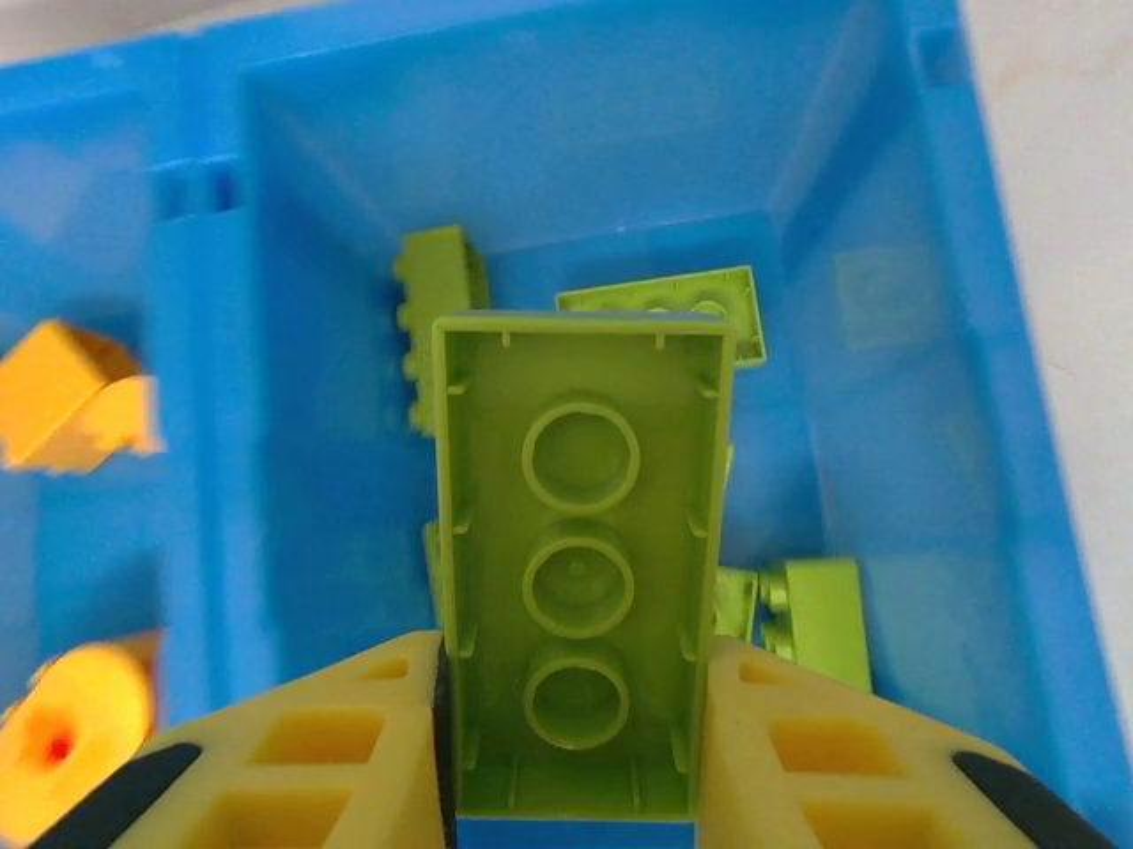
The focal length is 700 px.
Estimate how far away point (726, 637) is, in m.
0.089
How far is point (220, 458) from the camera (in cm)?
13.2
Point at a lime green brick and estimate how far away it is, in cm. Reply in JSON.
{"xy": [585, 531], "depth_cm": 8.5}
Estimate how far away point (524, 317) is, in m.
0.078
